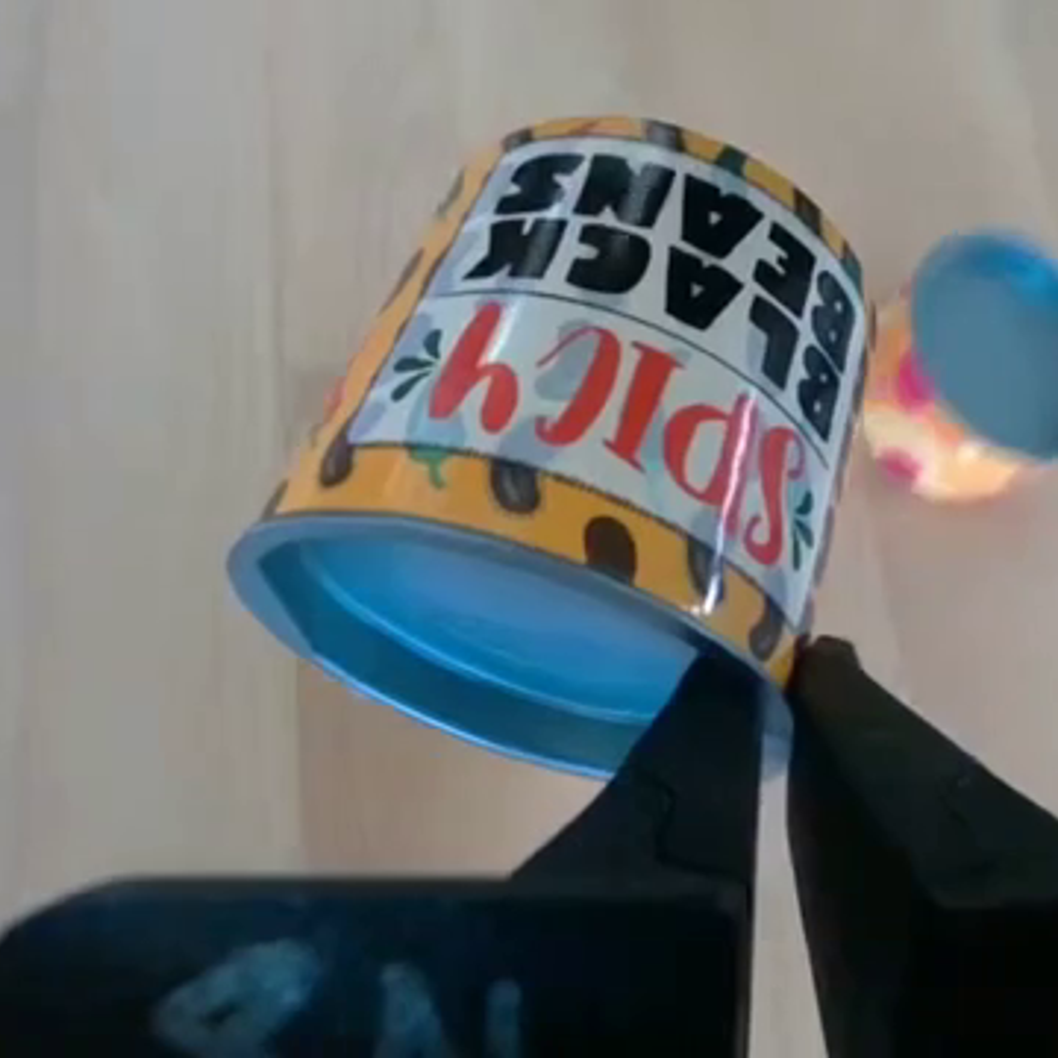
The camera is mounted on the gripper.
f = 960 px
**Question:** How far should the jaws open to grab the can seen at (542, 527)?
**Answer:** About 5.4 cm

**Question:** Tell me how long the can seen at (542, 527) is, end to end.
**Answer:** About 8.2 cm

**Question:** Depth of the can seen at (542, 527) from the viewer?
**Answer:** About 8.2 cm

